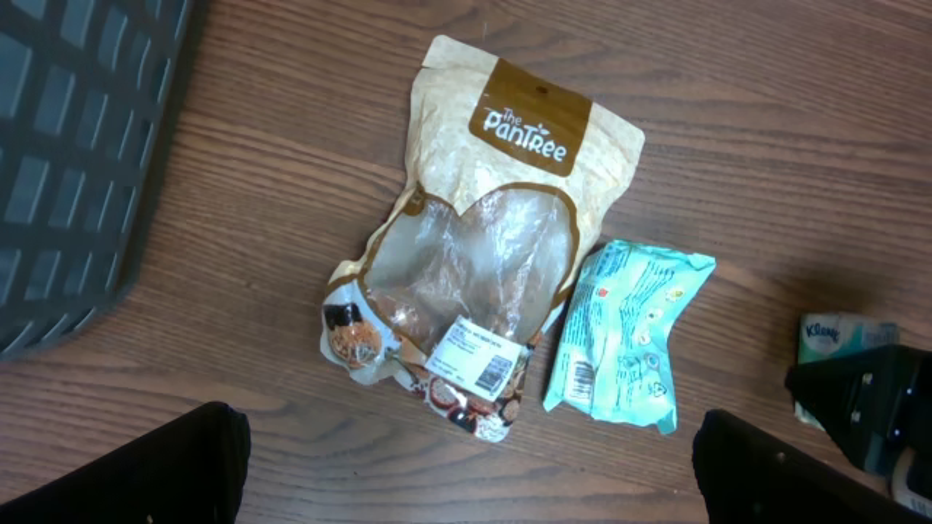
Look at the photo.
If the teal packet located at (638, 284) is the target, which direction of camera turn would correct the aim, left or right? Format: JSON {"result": "right"}
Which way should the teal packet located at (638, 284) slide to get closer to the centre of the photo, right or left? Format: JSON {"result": "left"}
